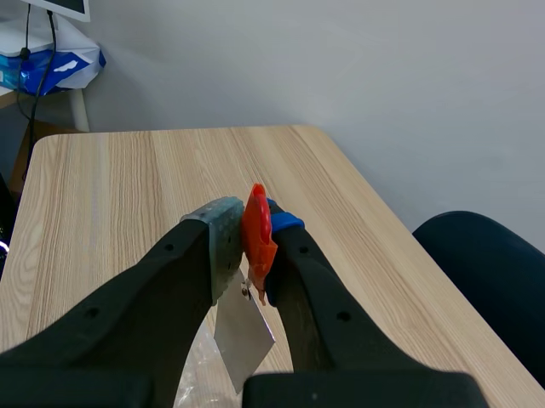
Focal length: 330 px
Question: How far from the camera would you say point (222, 177) is? No need to be exact.
Answer: The camera is 61 centimetres from point (222, 177).

Question: Q: distance between point (379, 175) and point (203, 382)? No need to be exact.
Answer: Straight line: 65 centimetres.

Question: Is the distance from the camera to point (203, 382) smaller than the distance from the camera to point (473, 18)?
Answer: Yes.

